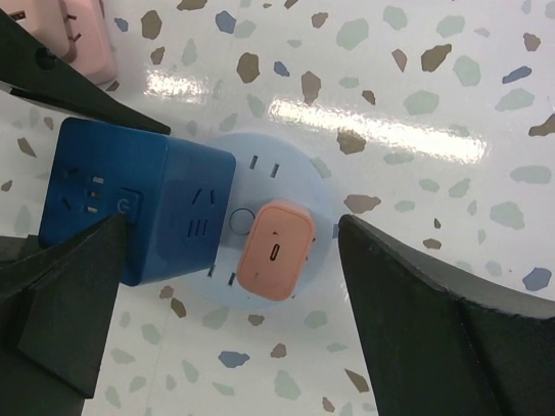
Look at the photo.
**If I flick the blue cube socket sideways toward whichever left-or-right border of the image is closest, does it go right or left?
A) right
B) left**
B) left

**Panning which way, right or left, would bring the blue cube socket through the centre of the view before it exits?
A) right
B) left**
B) left

